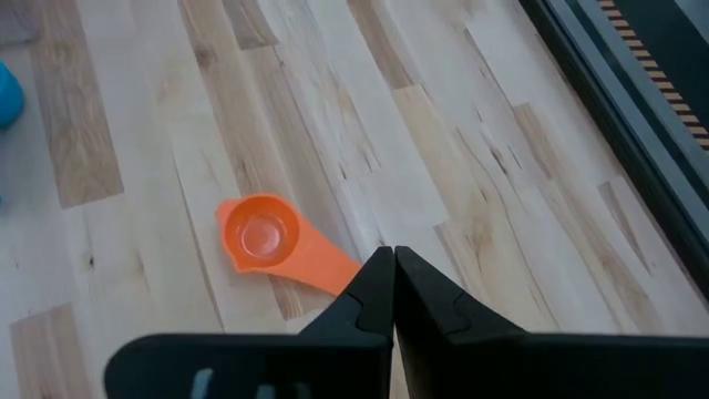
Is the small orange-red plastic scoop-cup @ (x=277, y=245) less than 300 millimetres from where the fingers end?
Yes
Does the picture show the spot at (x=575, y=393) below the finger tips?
Yes
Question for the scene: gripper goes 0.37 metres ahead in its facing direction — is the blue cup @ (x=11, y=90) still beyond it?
No
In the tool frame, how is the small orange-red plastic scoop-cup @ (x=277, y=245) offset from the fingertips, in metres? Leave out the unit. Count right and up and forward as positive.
[-0.079, -0.082, 0.168]
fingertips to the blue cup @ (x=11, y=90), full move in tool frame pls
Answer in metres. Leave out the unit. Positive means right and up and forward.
[-0.294, 0.040, 0.204]
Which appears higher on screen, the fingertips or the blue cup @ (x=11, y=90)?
The blue cup @ (x=11, y=90)
